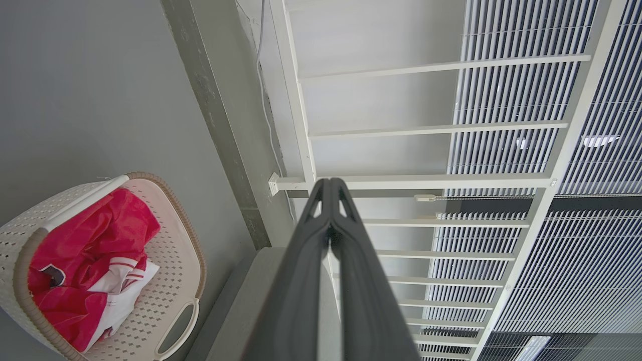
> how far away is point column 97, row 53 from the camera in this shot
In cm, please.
Maybe 42.4cm.
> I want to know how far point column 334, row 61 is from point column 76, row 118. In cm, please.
About 78.2cm apart.
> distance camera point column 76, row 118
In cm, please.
Its depth is about 39.1cm.
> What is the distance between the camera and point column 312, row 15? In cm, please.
Depth: 85.5cm.
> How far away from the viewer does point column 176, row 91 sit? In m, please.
0.607m or so.
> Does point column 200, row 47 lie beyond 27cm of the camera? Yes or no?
yes
